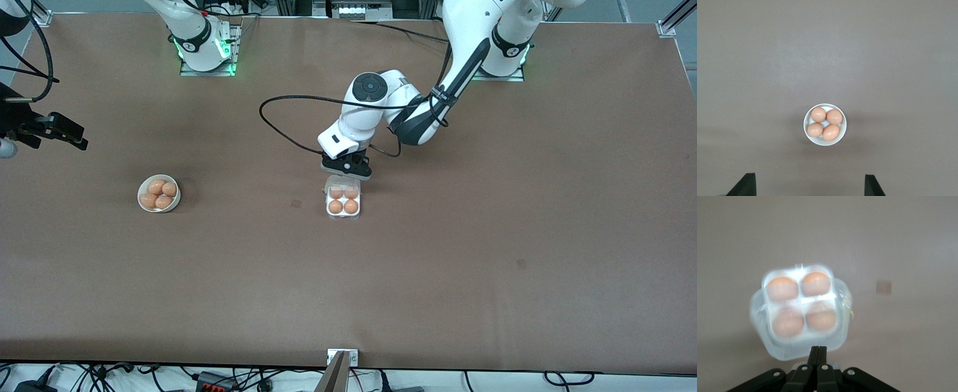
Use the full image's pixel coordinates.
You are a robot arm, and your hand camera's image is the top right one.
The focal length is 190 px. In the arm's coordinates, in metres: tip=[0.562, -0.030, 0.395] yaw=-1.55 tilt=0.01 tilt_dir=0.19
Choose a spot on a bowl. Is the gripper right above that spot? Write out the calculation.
Bowl: at (825, 125)
Where the gripper would land: (819, 119)
Gap right in the picture: about 0.016 m
Gap up in the picture: about -0.022 m
Picture right, in the arm's axes = (cos(yaw), sin(yaw)) = (cos(-1.55), sin(-1.55)) = (0.021, -1.000)
Picture up, in the arm's axes = (-sin(yaw), cos(yaw)) = (1.000, 0.021)
Move = gap right * picture right + gap up * picture up = 0.016 * (0.021, -1.000) + (-0.022) * (1.000, 0.021) = (-0.022, -0.016) m
New position = tip + move = (0.562, -0.030) + (-0.022, -0.016) = (0.540, -0.046) m
Distance to move = sqrt((-0.022)^2 + (-0.016)^2) = 0.027 m
Lined up (within 0.02 m)? 0.027 >= 0.02, so no
